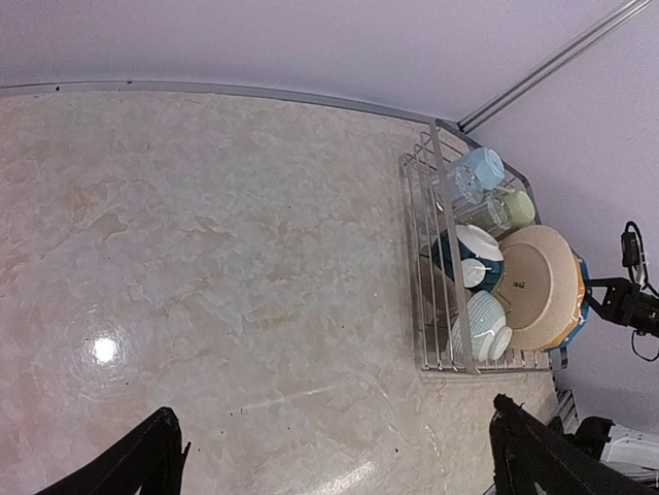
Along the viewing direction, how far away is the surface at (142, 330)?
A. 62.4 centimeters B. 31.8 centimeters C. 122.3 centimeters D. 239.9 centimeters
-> B
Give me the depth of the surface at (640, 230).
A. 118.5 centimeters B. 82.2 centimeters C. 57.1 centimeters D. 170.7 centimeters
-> C
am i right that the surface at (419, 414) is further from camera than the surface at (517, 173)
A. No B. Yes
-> A
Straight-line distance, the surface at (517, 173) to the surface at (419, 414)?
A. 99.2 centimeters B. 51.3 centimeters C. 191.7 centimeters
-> B
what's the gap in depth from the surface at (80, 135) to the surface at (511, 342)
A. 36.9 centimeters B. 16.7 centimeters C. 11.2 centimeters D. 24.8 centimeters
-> B
